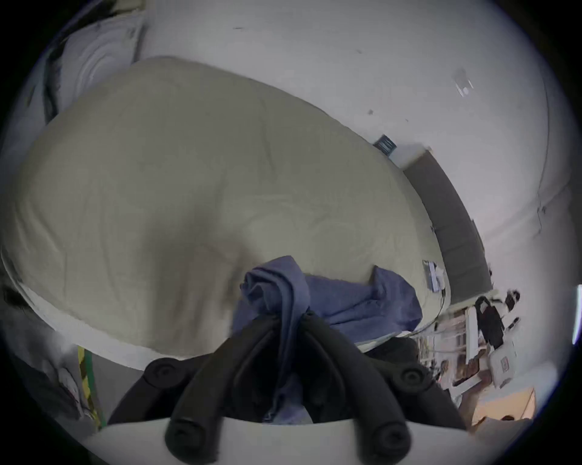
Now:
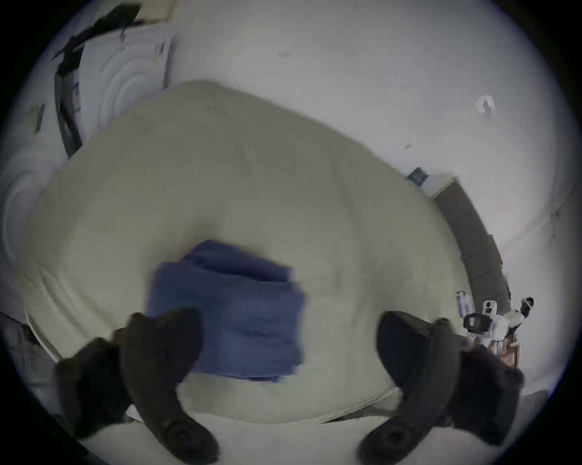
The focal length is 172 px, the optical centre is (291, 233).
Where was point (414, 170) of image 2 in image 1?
[380, 138]
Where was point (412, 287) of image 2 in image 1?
[350, 232]
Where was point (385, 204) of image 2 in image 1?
[325, 151]
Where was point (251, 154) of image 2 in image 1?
[178, 103]
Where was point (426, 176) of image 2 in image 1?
[393, 146]
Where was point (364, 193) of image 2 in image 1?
[296, 136]
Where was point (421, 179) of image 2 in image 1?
[388, 148]
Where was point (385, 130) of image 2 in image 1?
[344, 94]
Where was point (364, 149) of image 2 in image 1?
[318, 111]
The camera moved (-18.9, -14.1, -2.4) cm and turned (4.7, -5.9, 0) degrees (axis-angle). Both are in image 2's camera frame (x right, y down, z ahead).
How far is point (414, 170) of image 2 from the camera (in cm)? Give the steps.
Same point in image 1: (380, 138)
Lens distortion: too large to triangulate
Estimated depth ≈ 108.5 cm
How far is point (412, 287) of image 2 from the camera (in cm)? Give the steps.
Same point in image 1: (350, 232)
Lens distortion: too large to triangulate
Estimated depth ≈ 45.1 cm
